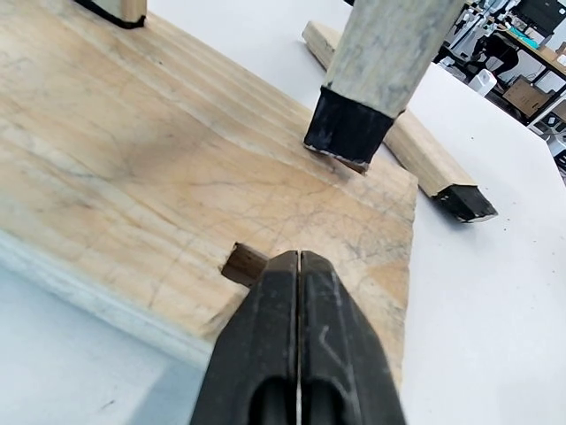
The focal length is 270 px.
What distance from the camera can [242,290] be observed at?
8.6 centimetres

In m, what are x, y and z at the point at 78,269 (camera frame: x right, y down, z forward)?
(-0.057, 0.010, 0.071)

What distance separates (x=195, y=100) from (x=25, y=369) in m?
0.124

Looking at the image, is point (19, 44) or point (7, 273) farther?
point (19, 44)

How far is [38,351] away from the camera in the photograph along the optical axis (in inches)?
2.93

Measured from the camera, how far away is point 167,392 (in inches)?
3.21

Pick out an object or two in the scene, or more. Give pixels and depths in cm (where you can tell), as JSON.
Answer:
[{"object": "seat board", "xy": [159, 150], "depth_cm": 10.7}, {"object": "white table", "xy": [495, 309]}, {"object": "loose leg", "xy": [433, 163], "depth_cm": 21.1}, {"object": "black-tipped leg", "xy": [370, 79], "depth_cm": 13.7}]

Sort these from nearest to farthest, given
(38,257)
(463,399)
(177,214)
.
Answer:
(38,257) < (177,214) < (463,399)

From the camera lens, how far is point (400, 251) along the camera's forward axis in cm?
12.9

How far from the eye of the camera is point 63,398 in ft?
0.234

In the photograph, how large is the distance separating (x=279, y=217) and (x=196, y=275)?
1.67 inches

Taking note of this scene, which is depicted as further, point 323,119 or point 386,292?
point 323,119

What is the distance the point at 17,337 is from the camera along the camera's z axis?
7.4 cm

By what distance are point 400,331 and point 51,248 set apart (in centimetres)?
11.4

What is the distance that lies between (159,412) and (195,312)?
0.107 feet

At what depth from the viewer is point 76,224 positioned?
0.078 metres

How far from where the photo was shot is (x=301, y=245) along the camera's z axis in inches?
4.21

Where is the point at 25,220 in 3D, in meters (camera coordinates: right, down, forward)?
(-0.073, -0.004, 0.073)
